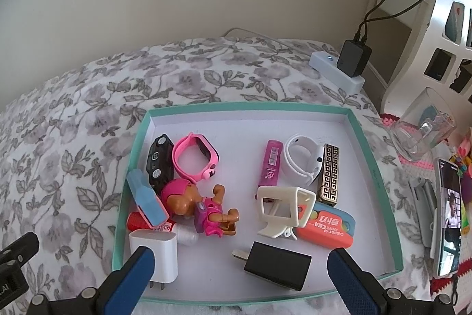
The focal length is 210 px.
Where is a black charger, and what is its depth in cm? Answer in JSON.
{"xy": [278, 266], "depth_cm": 15.8}
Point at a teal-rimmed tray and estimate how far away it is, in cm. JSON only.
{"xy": [372, 165], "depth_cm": 22.7}
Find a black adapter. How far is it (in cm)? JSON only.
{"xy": [354, 58], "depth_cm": 27.9}
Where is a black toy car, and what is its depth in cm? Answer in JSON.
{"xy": [159, 159], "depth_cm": 21.7}
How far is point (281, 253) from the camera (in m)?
0.162
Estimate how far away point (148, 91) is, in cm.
32.8
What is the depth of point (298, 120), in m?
0.287
